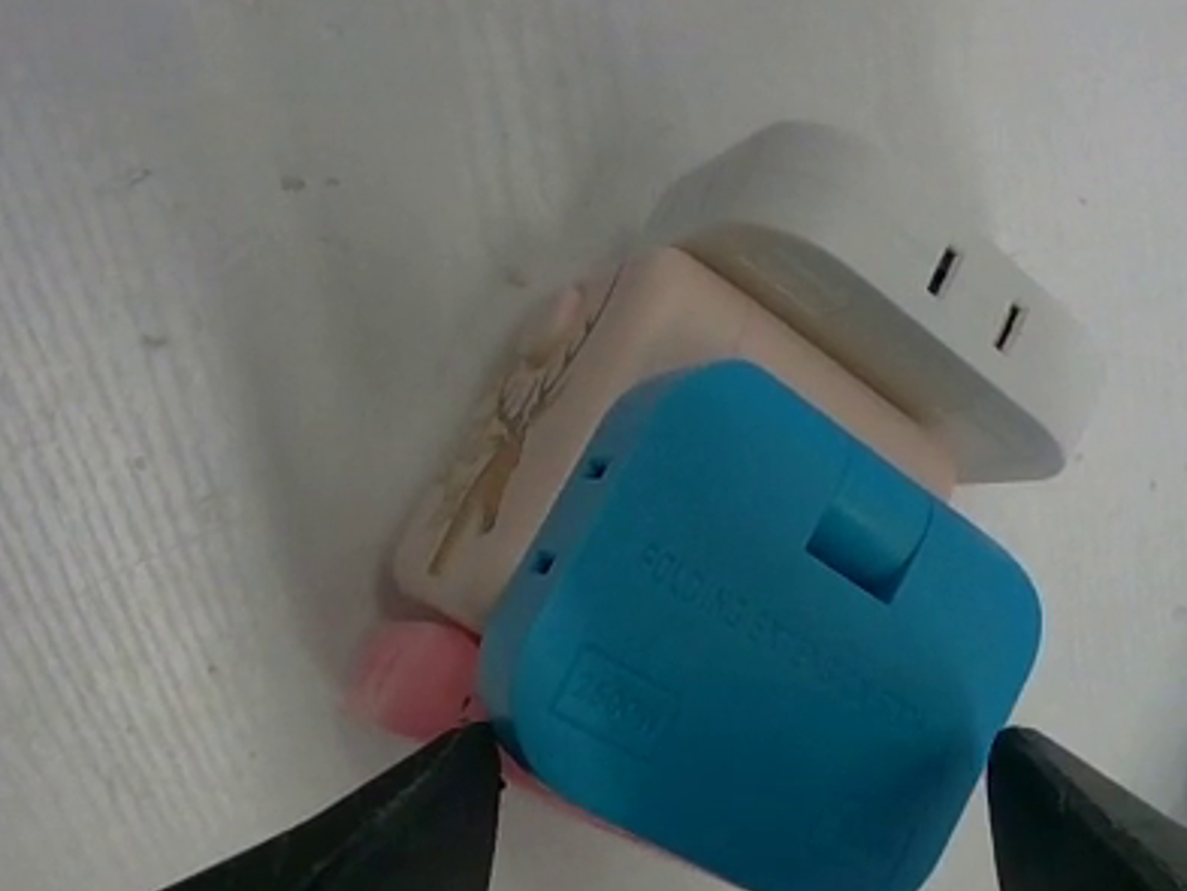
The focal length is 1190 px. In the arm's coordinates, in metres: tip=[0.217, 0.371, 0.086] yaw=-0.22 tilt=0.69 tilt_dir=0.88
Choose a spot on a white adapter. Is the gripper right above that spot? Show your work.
White adapter: pixel (804, 215)
Going straight down, the gripper lands at: (740, 747)
Error right in the image: about 0.012 m
Error up in the image: about 0.064 m
Image right, in the arm's axes = (cos(yaw), sin(yaw)) = (cos(-0.22), sin(-0.22)) = (0.976, -0.218)
Image up, in the arm's axes = (-sin(yaw), cos(yaw)) = (0.218, 0.976)
Move = error right * image right + error up * image up = 0.012 * (0.976, -0.218) + 0.064 * (0.218, 0.976) = (0.026, 0.060) m
Target = tip + move = (0.217, 0.371) + (0.026, 0.060) = (0.243, 0.431) m
Length of the move = sqrt(0.026^2 + 0.060^2) = 0.065 m
Lined up (within 0.02 m)? 0.065 >= 0.02, so no
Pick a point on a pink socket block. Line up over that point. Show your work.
Pink socket block: pixel (650, 315)
Going straight down, the gripper lands at: (740, 747)
Error right in the image: about -0.005 m
Error up in the image: about 0.052 m
Image right, in the arm's axes = (cos(yaw), sin(yaw)) = (cos(-0.22), sin(-0.22)) = (0.976, -0.218)
Image up, in the arm's axes = (-sin(yaw), cos(yaw)) = (0.218, 0.976)
Move = error right * image right + error up * image up = -0.005 * (0.976, -0.218) + 0.052 * (0.218, 0.976) = (0.006, 0.052) m
Target = tip + move = (0.217, 0.371) + (0.006, 0.052) = (0.223, 0.423) m
Length of the move = sqrt(0.006^2 + 0.052^2) = 0.052 m
Lined up to begin with (within 0.02 m)? 0.052 >= 0.02, so no
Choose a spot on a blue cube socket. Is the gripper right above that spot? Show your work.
Blue cube socket: pixel (759, 653)
Going straight down, the gripper lands at: (740, 747)
Error right in the image: about 0.000 m
Error up in the image: about 0.015 m
Image right, in the arm's axes = (cos(yaw), sin(yaw)) = (cos(-0.22), sin(-0.22)) = (0.976, -0.218)
Image up, in the arm's axes = (-sin(yaw), cos(yaw)) = (0.218, 0.976)
Move = error right * image right + error up * image up = 0.000 * (0.976, -0.218) + 0.015 * (0.218, 0.976) = (0.003, 0.015) m
Target = tip + move = (0.217, 0.371) + (0.003, 0.015) = (0.220, 0.386) m
Length of the move = sqrt(0.003^2 + 0.015^2) = 0.015 m
Lined up (within 0.02 m)? 0.015 < 0.02, so yes
